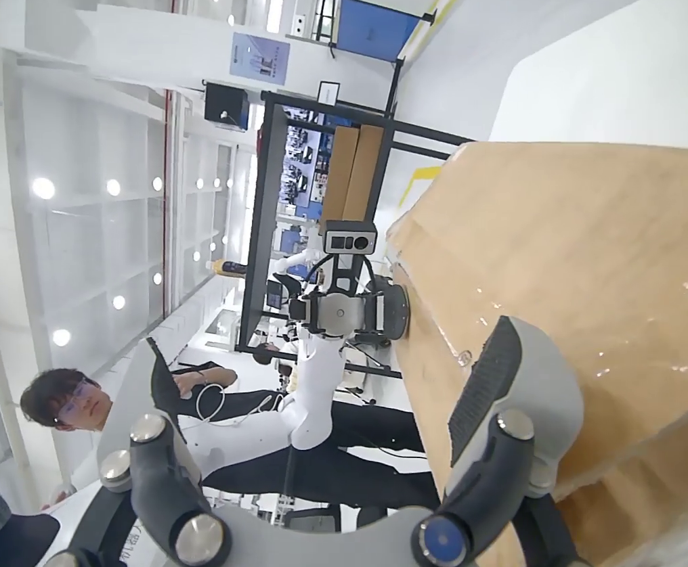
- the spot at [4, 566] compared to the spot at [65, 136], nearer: The spot at [4, 566]
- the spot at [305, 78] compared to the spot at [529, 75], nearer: The spot at [529, 75]
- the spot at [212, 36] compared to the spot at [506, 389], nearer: The spot at [506, 389]
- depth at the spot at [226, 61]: 3.47 metres
